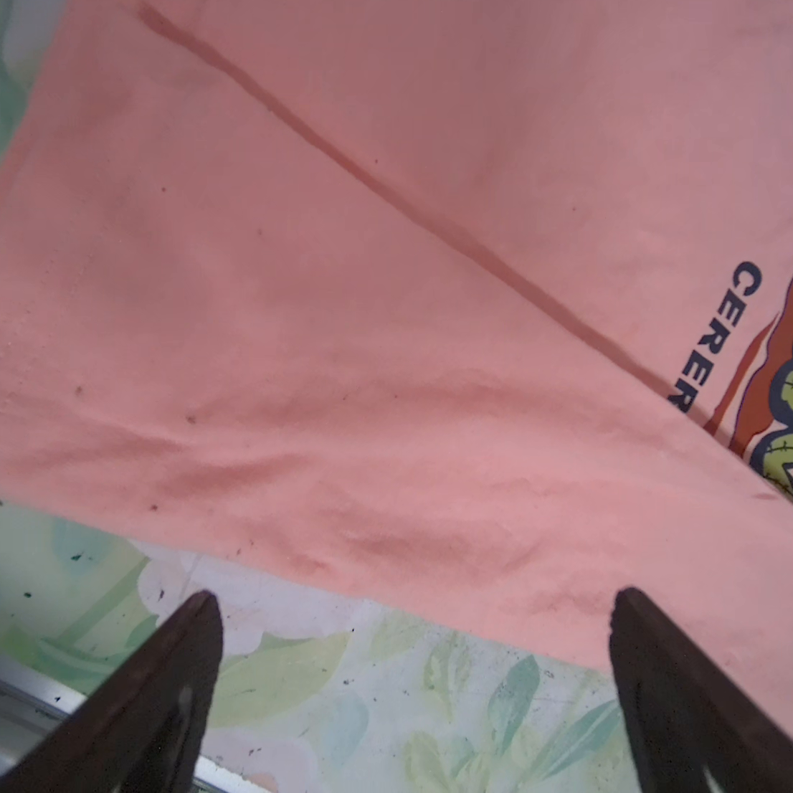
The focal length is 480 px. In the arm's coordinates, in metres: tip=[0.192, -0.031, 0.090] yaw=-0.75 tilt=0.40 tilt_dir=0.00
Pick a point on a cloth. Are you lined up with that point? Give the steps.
Cloth: pixel (419, 209)
Spot straight below the gripper: (346, 458)
Error right in the image ≈ 0.026 m
Error up in the image ≈ 0.079 m
Image right, in the arm's axes = (cos(yaw), sin(yaw)) = (cos(-0.75), sin(-0.75)) = (0.732, -0.682)
Image up, in the arm's axes = (-sin(yaw), cos(yaw)) = (0.682, 0.732)
Move = error right · image right + error up · image up = 0.026 · (0.732, -0.682) + 0.079 · (0.682, 0.732) = (0.073, 0.040) m
Target = tip + move = (0.192, -0.031) + (0.073, 0.040) = (0.265, 0.009) m
Distance to move = √(0.073² + 0.040²) = 0.083 m
Lined up (within 0.02 m)? 0.083 ≥ 0.02, so no
